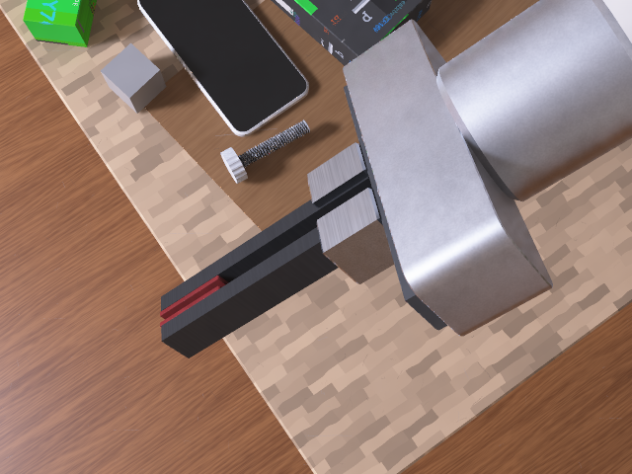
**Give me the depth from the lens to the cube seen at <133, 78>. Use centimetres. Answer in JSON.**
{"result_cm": 68.4}

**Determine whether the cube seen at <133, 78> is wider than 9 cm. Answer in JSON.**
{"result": false}

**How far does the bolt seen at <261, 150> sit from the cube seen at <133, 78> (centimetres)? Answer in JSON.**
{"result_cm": 11.9}

